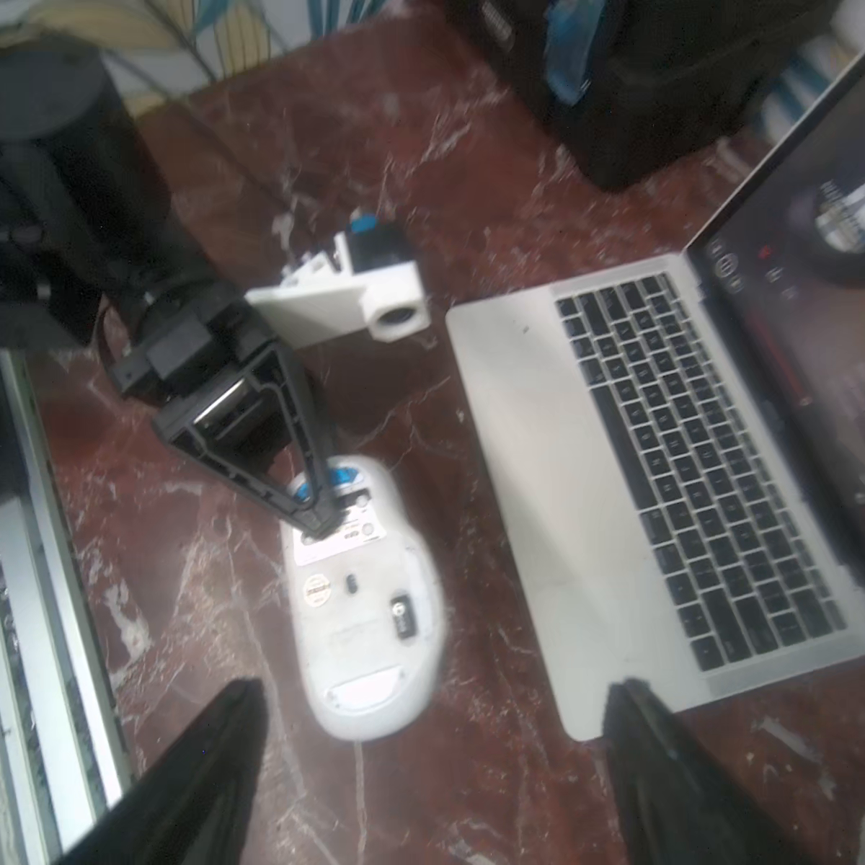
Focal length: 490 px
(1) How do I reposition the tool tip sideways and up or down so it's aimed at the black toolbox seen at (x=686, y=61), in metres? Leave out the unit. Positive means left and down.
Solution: -0.184, -0.152
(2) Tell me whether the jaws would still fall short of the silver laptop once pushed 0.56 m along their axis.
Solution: no
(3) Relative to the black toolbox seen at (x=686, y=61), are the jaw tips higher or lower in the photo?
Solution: lower
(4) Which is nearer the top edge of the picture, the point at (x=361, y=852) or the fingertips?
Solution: the fingertips
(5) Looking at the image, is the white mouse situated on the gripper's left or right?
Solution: left
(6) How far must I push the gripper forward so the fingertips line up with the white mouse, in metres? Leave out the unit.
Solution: 0.093
